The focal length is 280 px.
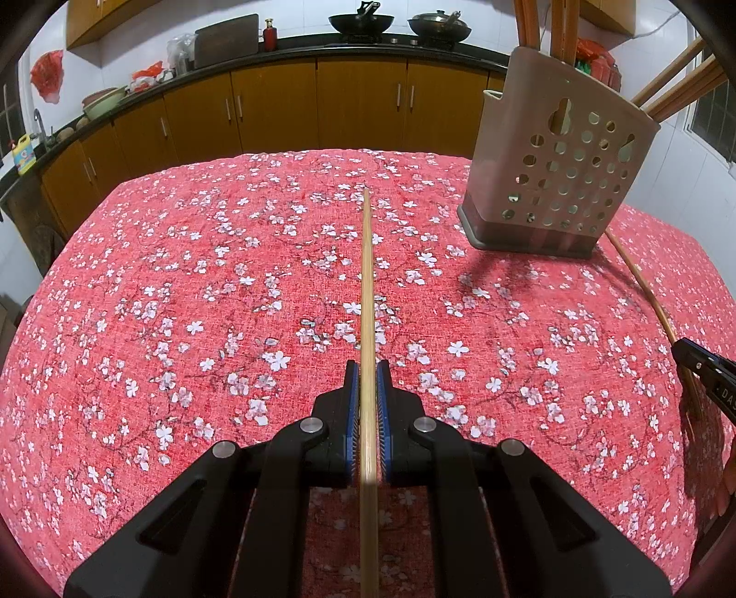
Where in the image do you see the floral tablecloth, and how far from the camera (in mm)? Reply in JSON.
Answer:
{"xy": [183, 275], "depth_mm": 168}

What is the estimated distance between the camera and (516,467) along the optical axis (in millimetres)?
54

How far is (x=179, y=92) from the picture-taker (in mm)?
827

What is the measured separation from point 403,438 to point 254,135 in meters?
1.402

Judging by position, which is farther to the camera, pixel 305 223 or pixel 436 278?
pixel 305 223

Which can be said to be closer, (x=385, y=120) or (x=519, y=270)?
(x=519, y=270)

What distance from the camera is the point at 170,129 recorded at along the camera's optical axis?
958 mm

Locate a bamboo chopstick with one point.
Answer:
(366,285)

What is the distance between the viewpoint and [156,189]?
256 millimetres

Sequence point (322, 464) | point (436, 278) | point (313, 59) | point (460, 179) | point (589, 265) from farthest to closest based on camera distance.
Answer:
point (313, 59), point (460, 179), point (589, 265), point (436, 278), point (322, 464)

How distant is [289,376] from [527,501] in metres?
0.112

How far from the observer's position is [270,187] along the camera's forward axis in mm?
239

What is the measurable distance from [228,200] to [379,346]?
0.634 ft

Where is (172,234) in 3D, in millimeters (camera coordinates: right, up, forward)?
(-168, 56, 200)

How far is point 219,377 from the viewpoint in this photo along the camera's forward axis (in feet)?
0.409

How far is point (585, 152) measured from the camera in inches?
4.84

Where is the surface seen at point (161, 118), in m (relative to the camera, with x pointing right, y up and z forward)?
(-1.007, 0.881, 0.899)

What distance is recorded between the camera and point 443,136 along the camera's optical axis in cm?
116.4

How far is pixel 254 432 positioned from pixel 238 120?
1371 millimetres
